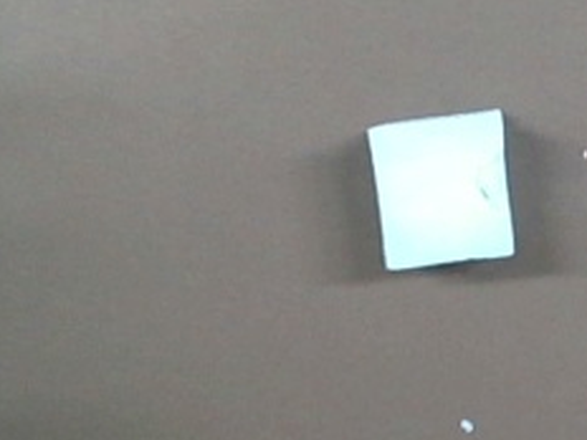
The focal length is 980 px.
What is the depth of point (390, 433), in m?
0.51
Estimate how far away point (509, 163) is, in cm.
47.6
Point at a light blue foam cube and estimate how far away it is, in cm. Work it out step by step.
Pixel: (436, 168)
Opposite edges: (434, 117), (452, 260)
Size in the image = sqrt((452 - 434)**2 + (260 - 117)**2) = 144 px
Real size ~ 6.1 cm
Distance = focal length * real size / size in the image = 980 * 6.1 / 144 = 41.5 cm
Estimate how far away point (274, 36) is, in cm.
46.5
